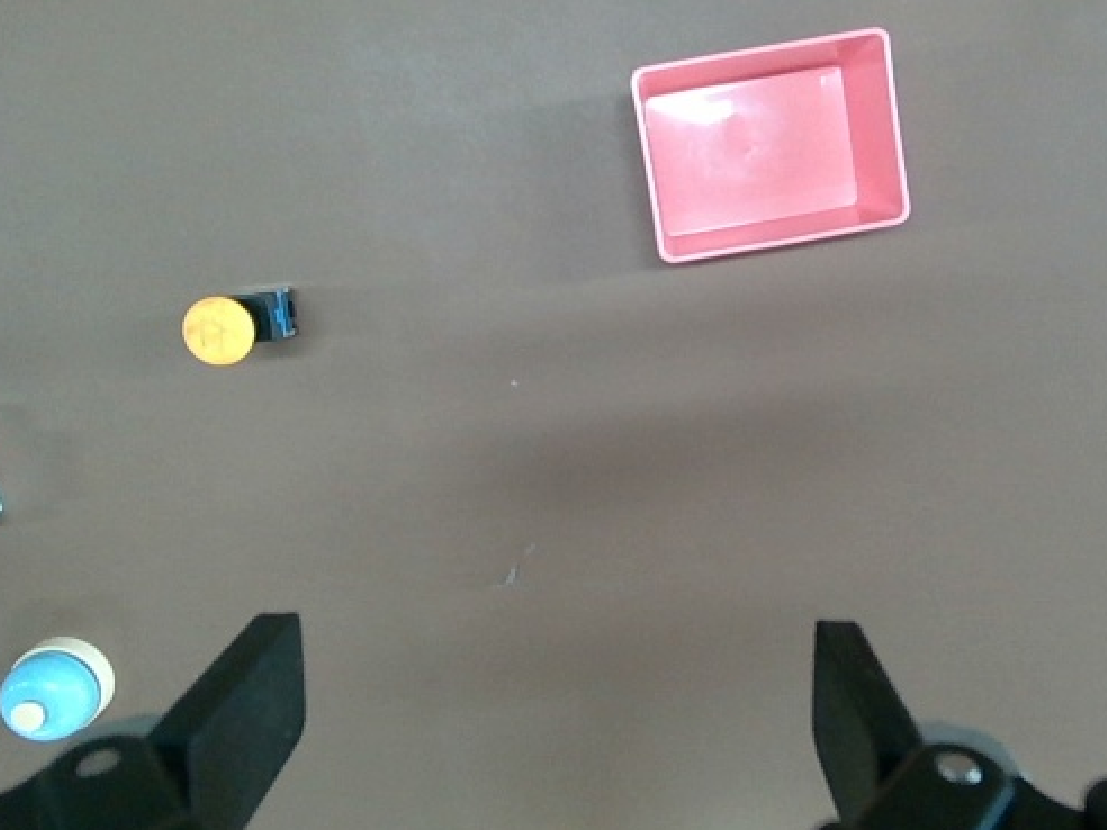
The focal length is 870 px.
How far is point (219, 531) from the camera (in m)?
0.583
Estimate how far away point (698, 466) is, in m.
0.585
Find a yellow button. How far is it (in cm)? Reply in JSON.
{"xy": [217, 322], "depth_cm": 48.1}
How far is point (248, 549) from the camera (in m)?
0.585
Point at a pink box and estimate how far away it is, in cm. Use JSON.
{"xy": [770, 142], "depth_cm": 54.9}
